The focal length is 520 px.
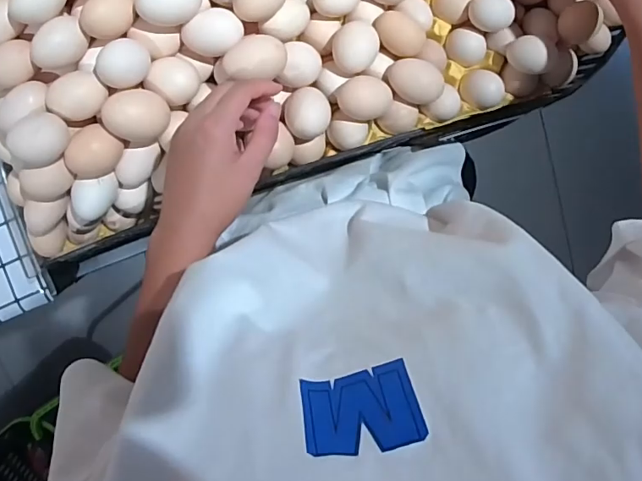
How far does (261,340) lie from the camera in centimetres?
26.9

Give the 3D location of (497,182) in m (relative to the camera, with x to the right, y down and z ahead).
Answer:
(0.526, -0.179, 1.489)

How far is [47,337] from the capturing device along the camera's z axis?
4.202ft

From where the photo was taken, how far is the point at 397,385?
231mm

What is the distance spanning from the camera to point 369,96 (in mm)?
464

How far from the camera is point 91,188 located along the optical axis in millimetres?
421

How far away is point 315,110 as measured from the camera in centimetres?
45.7

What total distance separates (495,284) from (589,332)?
6.0 cm

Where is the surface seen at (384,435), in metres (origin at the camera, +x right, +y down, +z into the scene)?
(0.026, 0.084, 0.211)

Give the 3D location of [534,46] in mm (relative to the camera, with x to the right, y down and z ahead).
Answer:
(208, -196, 461)

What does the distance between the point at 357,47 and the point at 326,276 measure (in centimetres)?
23.5

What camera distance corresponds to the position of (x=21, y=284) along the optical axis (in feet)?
1.668

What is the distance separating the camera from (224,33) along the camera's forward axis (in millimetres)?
409

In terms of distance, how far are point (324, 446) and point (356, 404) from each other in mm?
28

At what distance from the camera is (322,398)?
235mm

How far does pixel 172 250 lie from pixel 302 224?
0.094 meters
